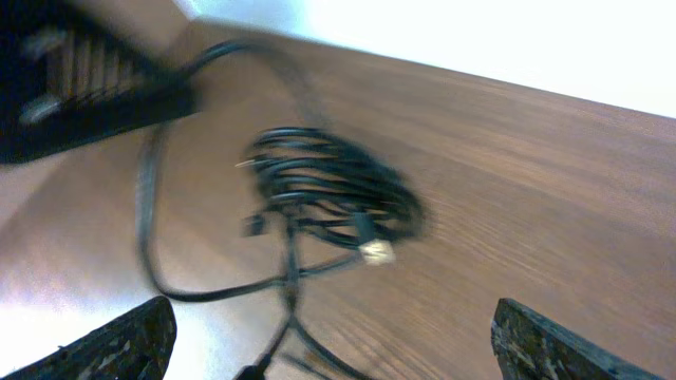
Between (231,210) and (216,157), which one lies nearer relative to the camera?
(231,210)

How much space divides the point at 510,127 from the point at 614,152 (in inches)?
4.59

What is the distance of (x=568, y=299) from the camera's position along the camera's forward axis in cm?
34.7

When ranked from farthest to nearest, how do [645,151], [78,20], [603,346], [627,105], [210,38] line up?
[210,38] → [627,105] → [645,151] → [603,346] → [78,20]

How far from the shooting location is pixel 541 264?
36.9 centimetres

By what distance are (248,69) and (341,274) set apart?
49.1 centimetres

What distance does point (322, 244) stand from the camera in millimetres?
465

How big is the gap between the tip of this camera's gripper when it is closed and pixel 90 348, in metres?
0.06

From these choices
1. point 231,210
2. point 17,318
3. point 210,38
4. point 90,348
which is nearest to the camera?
point 90,348

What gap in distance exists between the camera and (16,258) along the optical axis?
0.67 meters

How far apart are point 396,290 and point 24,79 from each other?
378mm

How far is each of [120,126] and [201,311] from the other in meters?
0.41

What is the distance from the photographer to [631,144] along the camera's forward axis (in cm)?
39.8

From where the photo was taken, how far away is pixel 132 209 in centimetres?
62.6

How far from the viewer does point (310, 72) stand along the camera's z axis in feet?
2.11

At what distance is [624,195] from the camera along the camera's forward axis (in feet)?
1.23

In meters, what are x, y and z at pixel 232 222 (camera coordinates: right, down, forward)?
(-0.159, 0.052, 0.535)

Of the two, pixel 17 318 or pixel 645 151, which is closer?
pixel 645 151

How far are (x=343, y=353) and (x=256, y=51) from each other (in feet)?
2.03

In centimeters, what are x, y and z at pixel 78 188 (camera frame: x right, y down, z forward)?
(-53.6, -0.1, 71.0)

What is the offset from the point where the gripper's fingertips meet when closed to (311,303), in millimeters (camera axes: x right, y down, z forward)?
(-30, 110, 338)

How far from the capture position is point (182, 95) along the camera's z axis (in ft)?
0.51

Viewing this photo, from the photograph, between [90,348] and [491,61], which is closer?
[90,348]

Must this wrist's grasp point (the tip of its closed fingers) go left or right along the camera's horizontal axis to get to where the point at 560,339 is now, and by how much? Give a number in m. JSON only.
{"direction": "right", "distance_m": 0.045}

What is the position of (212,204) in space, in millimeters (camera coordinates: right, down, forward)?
(-202, 25, 566)

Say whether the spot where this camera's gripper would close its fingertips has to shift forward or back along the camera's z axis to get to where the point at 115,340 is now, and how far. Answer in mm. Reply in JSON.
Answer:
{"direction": "back", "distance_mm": 24}

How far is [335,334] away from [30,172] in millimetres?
785
